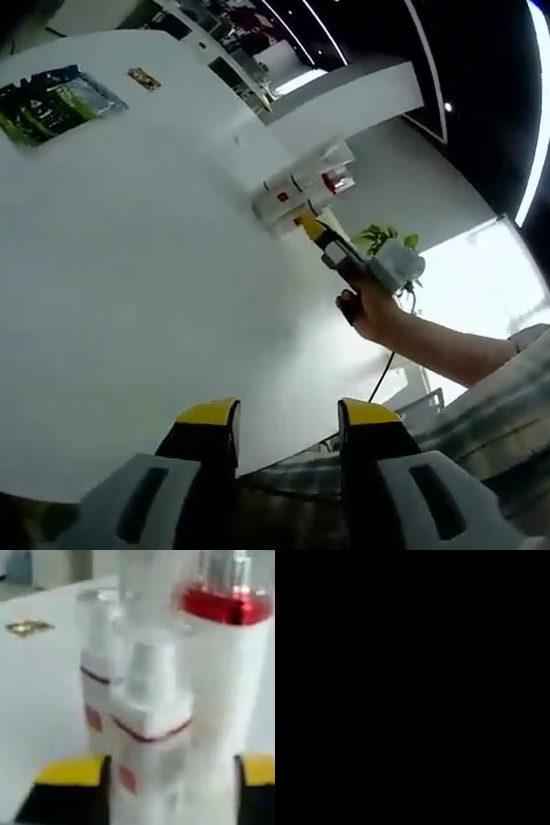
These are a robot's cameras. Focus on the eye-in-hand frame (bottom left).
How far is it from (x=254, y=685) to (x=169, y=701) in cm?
5.7

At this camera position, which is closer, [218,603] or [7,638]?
[218,603]

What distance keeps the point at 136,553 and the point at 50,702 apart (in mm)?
173

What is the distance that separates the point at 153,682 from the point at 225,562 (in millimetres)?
61

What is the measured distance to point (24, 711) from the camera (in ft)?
0.852

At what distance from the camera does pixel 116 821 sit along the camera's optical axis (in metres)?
0.167

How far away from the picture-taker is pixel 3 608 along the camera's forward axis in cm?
54.0

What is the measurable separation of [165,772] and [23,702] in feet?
0.631

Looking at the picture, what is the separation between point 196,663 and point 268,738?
0.130m

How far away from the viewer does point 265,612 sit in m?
0.121

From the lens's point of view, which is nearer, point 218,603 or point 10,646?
point 218,603

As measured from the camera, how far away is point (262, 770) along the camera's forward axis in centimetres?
9.3

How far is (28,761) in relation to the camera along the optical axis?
20.7cm

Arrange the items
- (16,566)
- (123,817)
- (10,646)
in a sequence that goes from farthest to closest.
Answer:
(16,566), (10,646), (123,817)

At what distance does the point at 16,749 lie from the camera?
21.6 cm

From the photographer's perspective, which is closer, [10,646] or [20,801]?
[20,801]

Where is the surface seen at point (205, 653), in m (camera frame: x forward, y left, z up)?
(0.130, -0.030, 0.015)

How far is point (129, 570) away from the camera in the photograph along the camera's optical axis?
0.502ft

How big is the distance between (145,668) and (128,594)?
0.070m

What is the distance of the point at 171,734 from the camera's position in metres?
0.112

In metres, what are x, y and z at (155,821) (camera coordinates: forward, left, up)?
(0.137, -0.007, -0.066)

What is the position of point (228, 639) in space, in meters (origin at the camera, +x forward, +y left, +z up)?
(0.121, -0.038, 0.020)

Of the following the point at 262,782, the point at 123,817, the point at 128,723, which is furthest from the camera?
the point at 123,817
